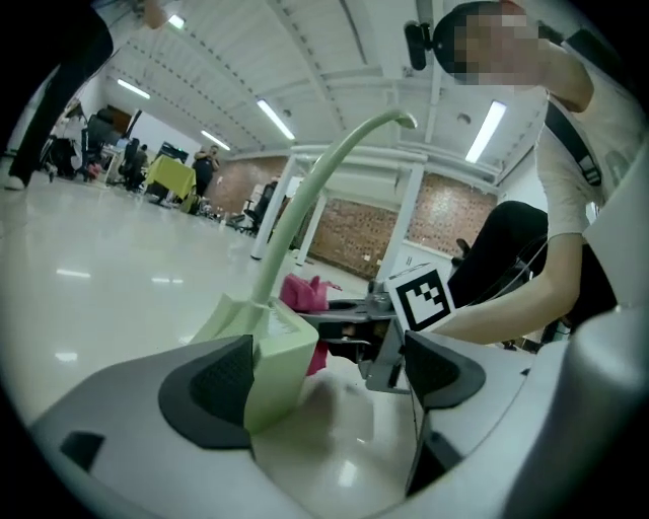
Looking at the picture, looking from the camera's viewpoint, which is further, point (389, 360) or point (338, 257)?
point (338, 257)

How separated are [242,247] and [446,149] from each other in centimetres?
366.6

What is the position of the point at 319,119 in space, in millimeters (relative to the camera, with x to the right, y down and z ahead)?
(-217, -3037, 2605)

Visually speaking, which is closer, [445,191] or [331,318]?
[331,318]

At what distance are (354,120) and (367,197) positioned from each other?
104.13 inches

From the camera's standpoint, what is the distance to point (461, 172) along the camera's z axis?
7.126ft

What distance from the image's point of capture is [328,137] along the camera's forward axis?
123.19 inches

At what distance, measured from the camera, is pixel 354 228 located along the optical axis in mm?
2914

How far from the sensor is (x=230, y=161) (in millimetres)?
4810

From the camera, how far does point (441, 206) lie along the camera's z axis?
7.750ft

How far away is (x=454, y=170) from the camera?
2228 millimetres

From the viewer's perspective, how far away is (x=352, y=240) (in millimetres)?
2903

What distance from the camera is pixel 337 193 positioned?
1233mm

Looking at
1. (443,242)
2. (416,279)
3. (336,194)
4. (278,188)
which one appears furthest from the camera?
(443,242)

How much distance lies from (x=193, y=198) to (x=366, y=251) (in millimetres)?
3446

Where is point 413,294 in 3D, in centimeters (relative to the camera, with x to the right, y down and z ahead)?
(8.4, 3.5, 14.3)

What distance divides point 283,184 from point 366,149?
1.717ft
